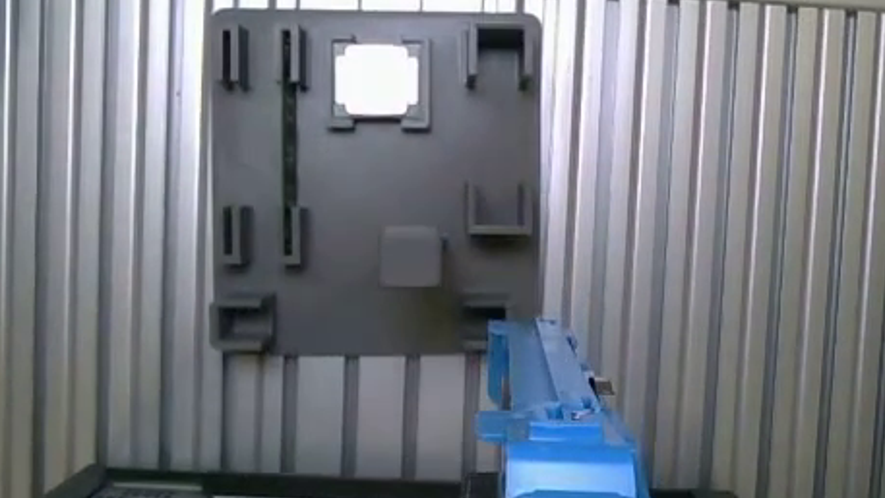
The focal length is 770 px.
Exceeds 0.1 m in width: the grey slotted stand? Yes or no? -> yes
